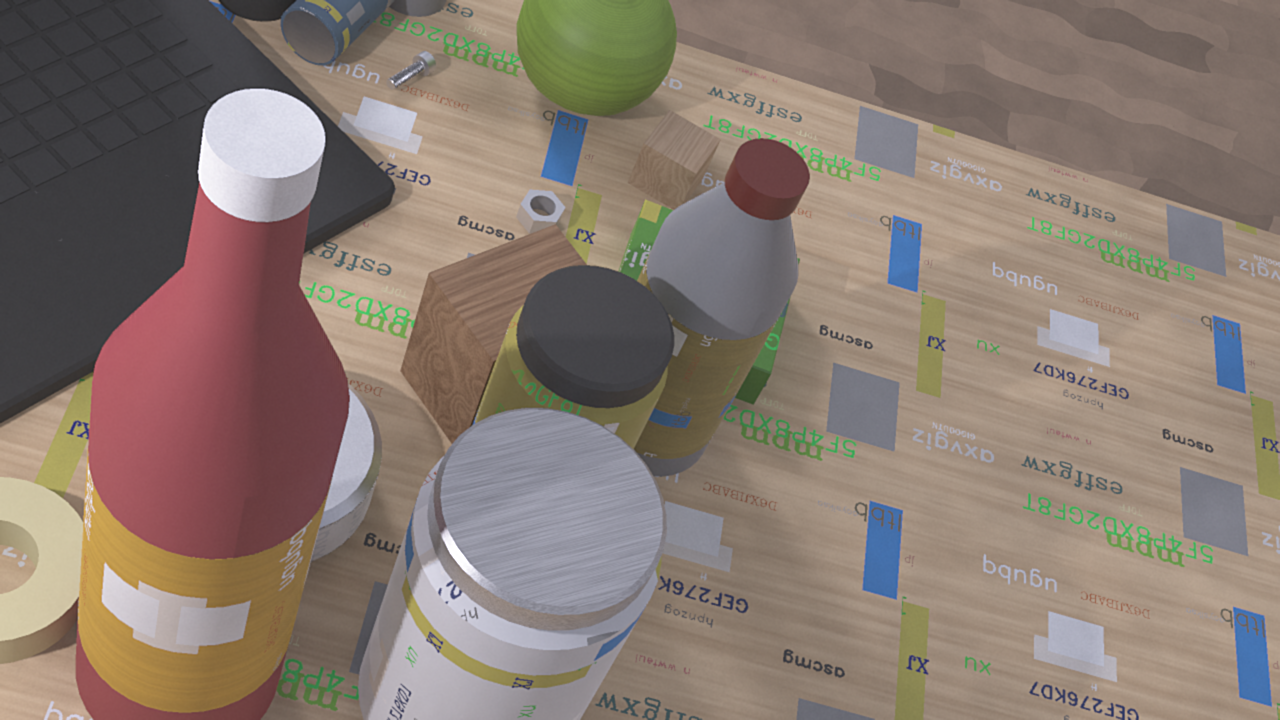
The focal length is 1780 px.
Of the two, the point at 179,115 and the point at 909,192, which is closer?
the point at 179,115

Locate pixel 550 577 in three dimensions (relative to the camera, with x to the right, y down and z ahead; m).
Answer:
(-0.029, 0.070, 0.574)

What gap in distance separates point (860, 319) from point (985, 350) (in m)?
0.067

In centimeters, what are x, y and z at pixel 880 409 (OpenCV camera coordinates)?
(11.5, 2.4, 85.3)

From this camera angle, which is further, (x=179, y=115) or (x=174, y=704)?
(x=179, y=115)

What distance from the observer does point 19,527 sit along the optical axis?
67.7cm

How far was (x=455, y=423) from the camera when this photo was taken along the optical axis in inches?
30.08

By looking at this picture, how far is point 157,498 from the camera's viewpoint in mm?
520

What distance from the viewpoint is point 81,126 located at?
805mm

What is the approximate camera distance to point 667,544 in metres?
0.774

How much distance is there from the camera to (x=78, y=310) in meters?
0.747

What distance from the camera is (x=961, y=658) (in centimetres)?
78.2

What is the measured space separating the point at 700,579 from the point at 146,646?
259 mm

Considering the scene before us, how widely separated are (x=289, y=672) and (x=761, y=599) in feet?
0.673

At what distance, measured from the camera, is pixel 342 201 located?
82.1 centimetres

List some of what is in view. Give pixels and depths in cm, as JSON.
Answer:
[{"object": "cube", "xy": [673, 160], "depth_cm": 87.0}, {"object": "jar", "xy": [516, 574], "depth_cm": 57.1}]

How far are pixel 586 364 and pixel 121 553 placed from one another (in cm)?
18.1

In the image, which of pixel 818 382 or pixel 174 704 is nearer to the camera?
pixel 174 704
